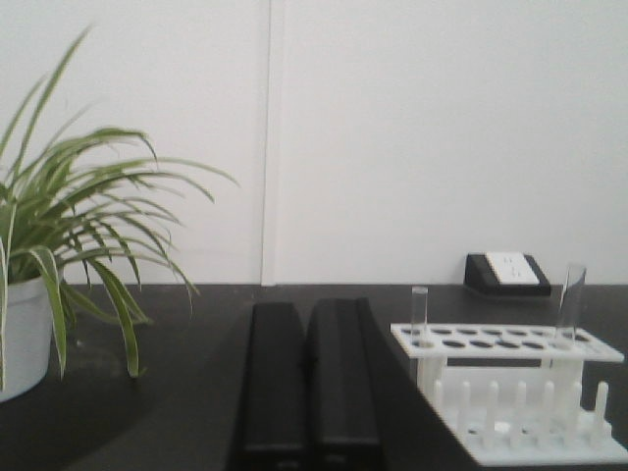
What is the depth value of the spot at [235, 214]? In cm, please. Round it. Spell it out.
Ninety-six centimetres.

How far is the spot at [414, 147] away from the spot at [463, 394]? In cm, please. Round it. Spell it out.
Sixty-three centimetres.

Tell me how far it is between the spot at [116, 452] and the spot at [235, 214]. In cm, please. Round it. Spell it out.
Ninety centimetres.

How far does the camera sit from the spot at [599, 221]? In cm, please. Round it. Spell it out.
One hundred eleven centimetres.

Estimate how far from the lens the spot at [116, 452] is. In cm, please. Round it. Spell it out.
Six centimetres.

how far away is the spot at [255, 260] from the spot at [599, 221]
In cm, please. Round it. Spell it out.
Seventy-eight centimetres.

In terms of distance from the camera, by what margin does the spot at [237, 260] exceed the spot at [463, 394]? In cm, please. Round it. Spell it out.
Fifty-two centimetres.

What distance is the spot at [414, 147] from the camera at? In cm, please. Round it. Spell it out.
One hundred centimetres.

